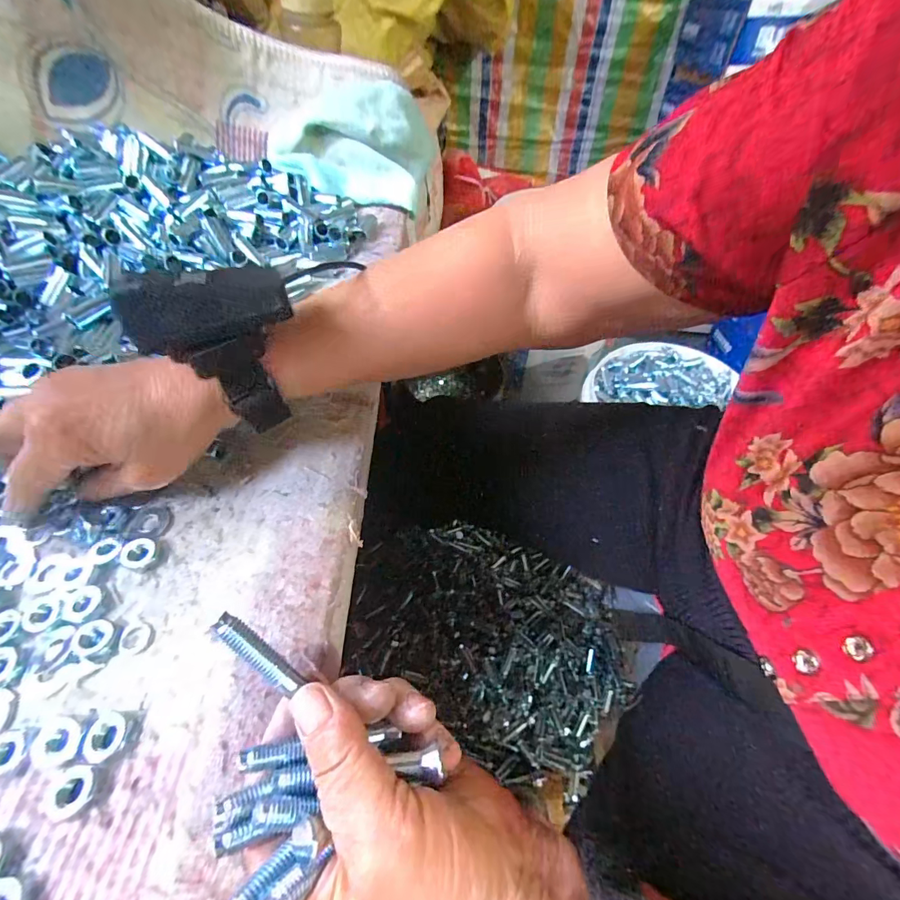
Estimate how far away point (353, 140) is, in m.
0.448
